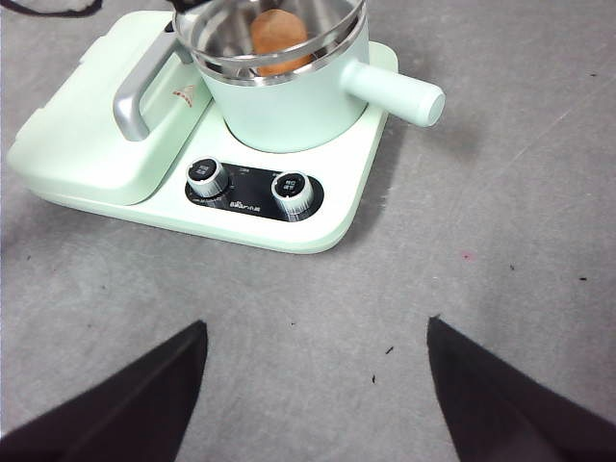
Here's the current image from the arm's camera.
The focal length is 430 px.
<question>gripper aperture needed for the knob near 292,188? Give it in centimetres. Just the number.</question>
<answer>3.5</answer>
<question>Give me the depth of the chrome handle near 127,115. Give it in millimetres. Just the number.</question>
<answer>385</answer>
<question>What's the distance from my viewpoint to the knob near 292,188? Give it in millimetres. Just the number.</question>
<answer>362</answer>
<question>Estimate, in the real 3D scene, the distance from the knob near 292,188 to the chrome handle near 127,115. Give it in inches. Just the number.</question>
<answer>6.4</answer>
